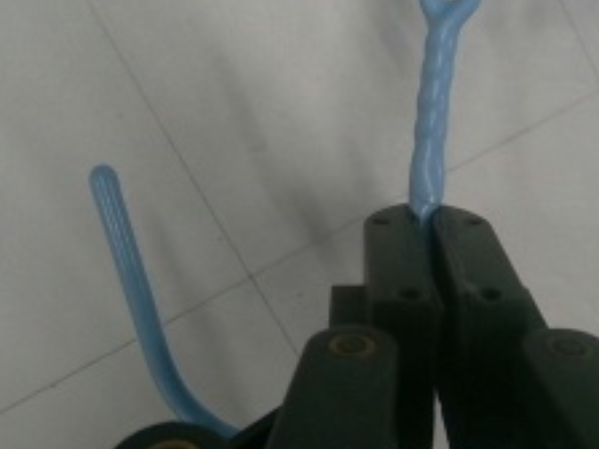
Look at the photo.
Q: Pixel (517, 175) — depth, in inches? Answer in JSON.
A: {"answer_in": 5.1}
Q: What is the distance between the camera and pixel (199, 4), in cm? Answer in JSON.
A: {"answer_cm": 13.2}
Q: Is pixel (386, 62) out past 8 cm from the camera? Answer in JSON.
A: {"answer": true}
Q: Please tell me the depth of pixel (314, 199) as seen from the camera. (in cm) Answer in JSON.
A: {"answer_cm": 13.7}
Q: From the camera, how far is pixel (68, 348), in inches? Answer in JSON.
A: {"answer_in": 5.9}
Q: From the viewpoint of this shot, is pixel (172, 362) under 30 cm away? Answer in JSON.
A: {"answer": true}
